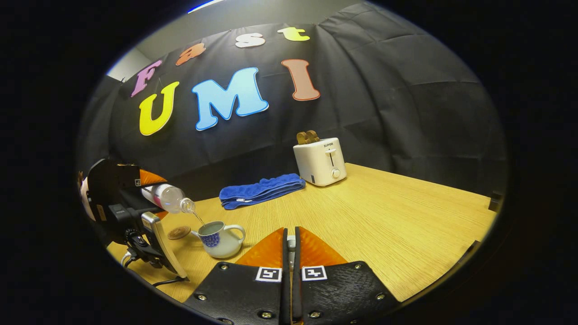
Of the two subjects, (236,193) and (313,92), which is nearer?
(236,193)

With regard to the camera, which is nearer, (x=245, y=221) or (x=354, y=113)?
(x=245, y=221)

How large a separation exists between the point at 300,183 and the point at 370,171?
0.284 m

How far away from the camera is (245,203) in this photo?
473mm

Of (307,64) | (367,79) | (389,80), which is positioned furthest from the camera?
(307,64)

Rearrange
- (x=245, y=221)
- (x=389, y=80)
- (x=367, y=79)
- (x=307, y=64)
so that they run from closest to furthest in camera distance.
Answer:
(x=245, y=221) → (x=389, y=80) → (x=367, y=79) → (x=307, y=64)

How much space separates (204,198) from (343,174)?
67.0 centimetres

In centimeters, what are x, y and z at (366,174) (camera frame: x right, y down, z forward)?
(28.7, 3.2, 48.8)

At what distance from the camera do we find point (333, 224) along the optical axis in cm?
25.0

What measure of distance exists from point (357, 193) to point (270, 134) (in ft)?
1.591

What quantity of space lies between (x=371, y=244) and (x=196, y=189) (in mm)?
759

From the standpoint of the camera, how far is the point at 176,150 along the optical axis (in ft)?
1.874

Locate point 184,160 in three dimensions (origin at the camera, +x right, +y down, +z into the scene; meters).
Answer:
(-0.530, -0.037, 0.588)

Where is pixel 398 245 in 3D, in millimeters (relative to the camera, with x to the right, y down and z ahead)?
(156, 128, 133)

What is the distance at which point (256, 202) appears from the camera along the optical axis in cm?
48.2

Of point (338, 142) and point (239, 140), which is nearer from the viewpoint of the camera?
point (338, 142)

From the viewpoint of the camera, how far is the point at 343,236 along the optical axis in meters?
0.206

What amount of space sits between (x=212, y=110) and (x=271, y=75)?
37.4 centimetres

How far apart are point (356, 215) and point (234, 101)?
0.712m

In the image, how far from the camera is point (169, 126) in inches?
21.30

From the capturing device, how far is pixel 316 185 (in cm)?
51.3

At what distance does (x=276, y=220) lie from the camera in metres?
0.326

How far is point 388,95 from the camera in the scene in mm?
491
